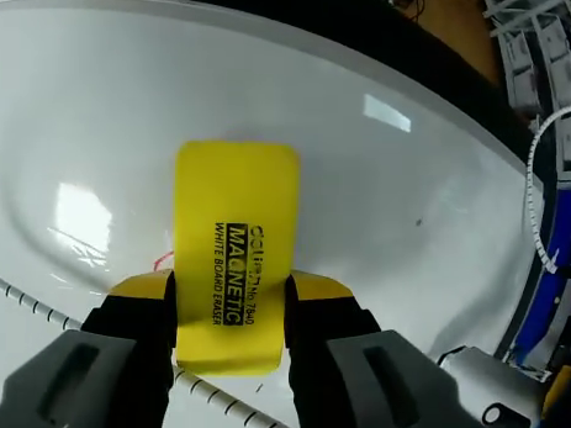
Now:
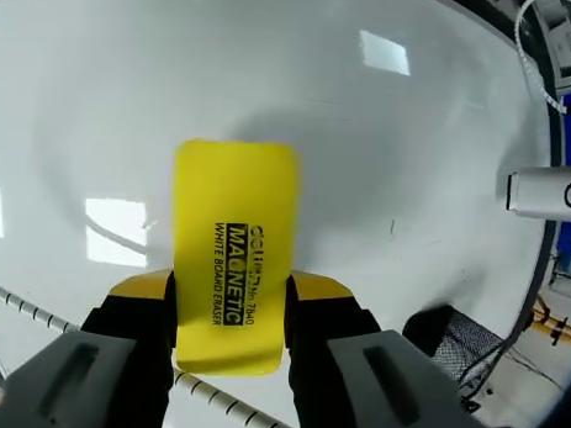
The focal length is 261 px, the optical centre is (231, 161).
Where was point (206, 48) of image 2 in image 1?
[75, 169]
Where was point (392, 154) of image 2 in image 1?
hidden
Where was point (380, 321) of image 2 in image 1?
out of view
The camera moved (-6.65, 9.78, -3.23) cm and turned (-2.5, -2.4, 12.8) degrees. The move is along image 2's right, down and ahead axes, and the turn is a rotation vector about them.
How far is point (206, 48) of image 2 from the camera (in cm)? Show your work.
In image 1: (75, 169)
Lens distortion: too large to triangulate
Estimated depth ~ 17.1 cm
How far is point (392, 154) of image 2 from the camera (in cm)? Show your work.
In image 1: hidden, so can't triangulate
Estimated depth ~ 17.1 cm
